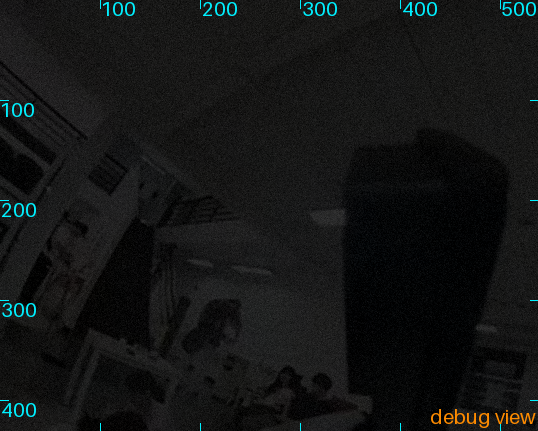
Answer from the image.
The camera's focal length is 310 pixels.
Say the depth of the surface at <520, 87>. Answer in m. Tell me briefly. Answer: I'd say 1.28 m.
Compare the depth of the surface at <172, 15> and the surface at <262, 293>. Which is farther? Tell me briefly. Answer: The surface at <262, 293> is the more distant one.
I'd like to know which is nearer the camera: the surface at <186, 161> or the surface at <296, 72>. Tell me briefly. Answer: The surface at <296, 72> is closest.
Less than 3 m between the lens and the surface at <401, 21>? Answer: yes
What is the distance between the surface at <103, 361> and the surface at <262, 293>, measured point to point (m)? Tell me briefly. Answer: roughly 3.17 m
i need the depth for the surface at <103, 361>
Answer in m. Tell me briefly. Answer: The camera is 2.71 m from the surface at <103, 361>.
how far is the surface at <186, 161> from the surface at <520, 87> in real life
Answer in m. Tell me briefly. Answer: About 3.21 m.
